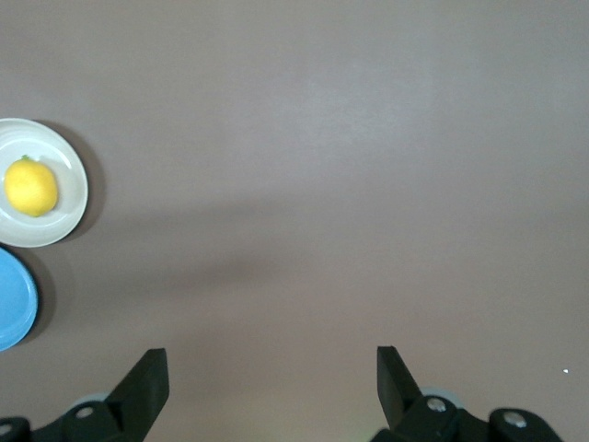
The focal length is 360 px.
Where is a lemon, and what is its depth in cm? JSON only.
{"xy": [32, 187], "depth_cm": 50.9}
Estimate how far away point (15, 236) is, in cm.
56.2
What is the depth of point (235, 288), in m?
0.605
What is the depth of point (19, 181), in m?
0.506
